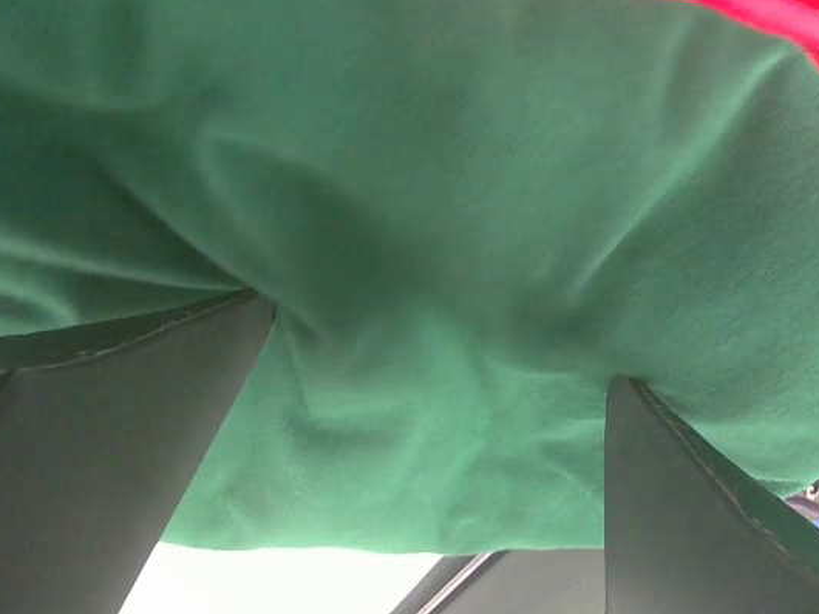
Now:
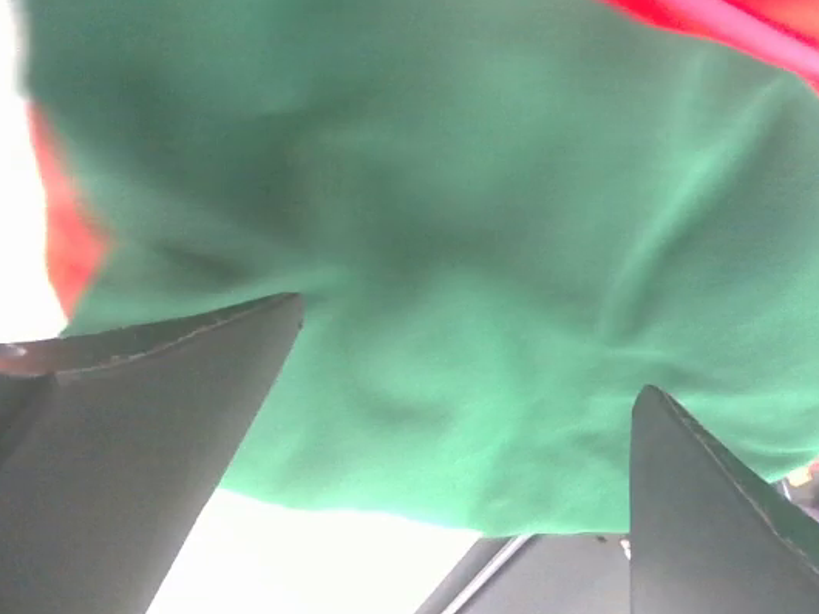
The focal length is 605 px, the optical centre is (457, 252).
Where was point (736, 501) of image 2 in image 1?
on the gripper
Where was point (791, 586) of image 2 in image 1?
on the gripper
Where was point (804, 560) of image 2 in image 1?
on the gripper
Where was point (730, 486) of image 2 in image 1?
on the gripper
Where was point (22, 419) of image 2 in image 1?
on the gripper
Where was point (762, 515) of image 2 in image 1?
on the gripper
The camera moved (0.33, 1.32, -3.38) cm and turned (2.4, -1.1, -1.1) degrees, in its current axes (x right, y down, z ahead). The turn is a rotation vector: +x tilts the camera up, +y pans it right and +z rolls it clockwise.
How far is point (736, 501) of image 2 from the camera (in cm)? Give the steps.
Match in image 1: it moves with the camera, so can't triangulate
Estimated depth: about 9.3 cm
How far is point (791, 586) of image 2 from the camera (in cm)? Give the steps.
Match in image 1: it moves with the camera, so can't triangulate
Estimated depth: about 7.6 cm
